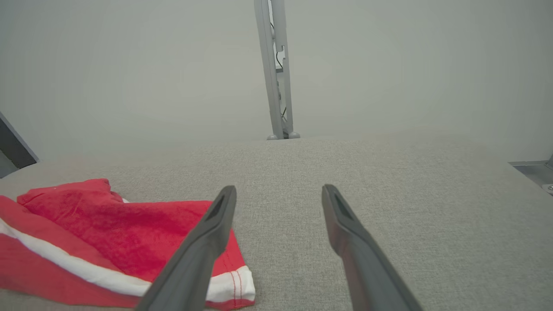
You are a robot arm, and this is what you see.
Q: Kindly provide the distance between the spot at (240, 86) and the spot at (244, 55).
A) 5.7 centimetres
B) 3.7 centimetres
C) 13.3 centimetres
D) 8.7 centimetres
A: D
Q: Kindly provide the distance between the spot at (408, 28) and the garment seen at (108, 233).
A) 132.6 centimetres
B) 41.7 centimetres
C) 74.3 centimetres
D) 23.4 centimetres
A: C
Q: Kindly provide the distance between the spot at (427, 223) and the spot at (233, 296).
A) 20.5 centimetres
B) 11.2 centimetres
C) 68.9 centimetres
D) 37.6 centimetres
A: A
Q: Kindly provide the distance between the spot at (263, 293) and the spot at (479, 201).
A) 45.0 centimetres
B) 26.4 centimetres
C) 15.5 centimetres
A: B
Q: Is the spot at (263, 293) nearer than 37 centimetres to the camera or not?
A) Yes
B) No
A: A
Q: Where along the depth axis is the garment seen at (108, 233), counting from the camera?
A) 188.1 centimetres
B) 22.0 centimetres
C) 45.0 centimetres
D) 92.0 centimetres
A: B
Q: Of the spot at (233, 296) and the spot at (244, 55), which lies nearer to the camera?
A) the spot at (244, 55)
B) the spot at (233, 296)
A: B
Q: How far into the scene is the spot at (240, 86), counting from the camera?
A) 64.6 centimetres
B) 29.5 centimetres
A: A
